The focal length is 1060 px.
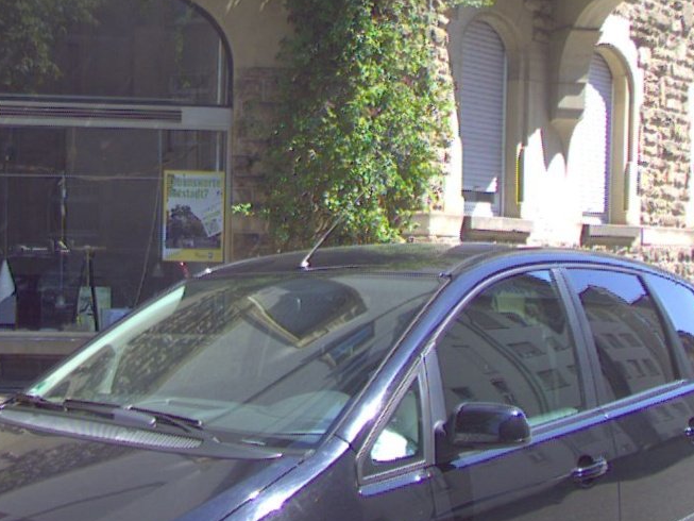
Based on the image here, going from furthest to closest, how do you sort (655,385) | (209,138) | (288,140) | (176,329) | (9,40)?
(9,40)
(209,138)
(288,140)
(655,385)
(176,329)

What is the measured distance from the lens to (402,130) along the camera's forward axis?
33.5ft

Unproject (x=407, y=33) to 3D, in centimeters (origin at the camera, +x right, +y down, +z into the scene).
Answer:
(52, -208, 1048)

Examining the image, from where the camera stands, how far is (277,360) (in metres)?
4.80

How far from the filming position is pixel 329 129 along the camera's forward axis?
31.1 feet

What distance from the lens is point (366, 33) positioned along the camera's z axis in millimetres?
9833

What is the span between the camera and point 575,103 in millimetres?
12463

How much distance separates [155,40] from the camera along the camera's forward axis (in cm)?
1415

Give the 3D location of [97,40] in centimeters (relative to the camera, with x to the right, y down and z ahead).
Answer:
(-348, -300, 1452)

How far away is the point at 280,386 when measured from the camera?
489 cm

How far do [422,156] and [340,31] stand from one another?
1.34 meters

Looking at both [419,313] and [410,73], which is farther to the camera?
[410,73]

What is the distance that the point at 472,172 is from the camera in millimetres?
11704

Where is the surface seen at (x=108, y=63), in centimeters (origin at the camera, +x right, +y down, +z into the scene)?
(-332, -268, 1457)

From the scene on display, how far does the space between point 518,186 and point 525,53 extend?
1.38 m

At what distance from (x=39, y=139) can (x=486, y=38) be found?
6.18 metres

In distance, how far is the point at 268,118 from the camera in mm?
10001

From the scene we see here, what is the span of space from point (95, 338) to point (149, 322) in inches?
9.5

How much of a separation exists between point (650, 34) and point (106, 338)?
11.6 m

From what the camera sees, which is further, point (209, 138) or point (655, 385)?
point (209, 138)

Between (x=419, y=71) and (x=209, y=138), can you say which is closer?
(x=419, y=71)

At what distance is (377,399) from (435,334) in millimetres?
2270

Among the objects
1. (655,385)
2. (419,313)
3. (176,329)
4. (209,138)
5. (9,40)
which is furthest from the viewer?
(9,40)
